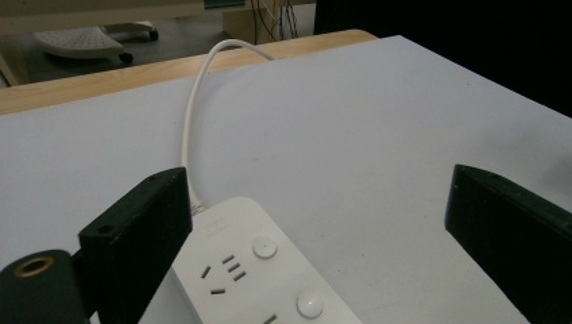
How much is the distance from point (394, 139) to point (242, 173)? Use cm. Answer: 17.5 centimetres
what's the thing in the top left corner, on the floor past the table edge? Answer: a white base with black casters
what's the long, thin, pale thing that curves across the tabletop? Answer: a white cable
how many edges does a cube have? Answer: 12
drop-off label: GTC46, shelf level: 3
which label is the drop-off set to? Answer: GTC46
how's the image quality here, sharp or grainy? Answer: It's a bit dim and soft, but the main objects are still easy to make out.
